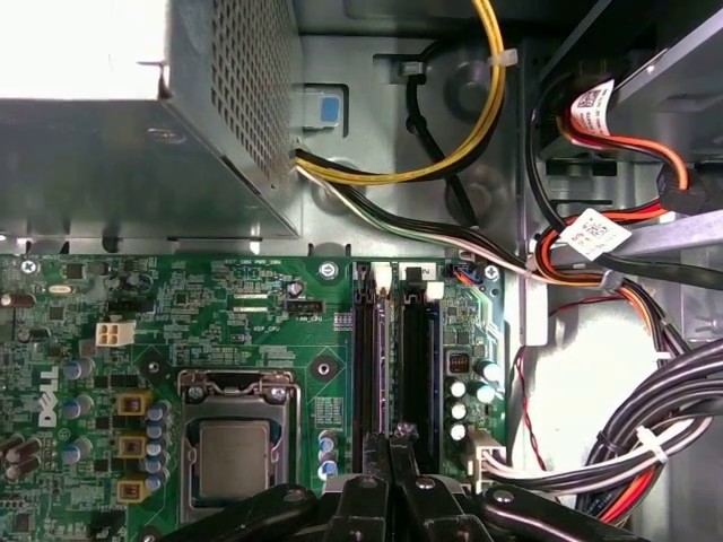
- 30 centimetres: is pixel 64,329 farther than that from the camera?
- no
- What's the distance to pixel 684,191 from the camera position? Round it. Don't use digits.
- thirteen centimetres
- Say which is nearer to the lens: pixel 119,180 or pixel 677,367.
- pixel 119,180
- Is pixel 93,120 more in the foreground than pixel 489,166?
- yes
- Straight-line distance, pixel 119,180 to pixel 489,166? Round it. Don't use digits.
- sixteen centimetres
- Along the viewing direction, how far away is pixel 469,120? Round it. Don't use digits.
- twenty-one centimetres
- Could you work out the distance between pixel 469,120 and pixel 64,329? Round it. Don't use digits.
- twenty-one centimetres
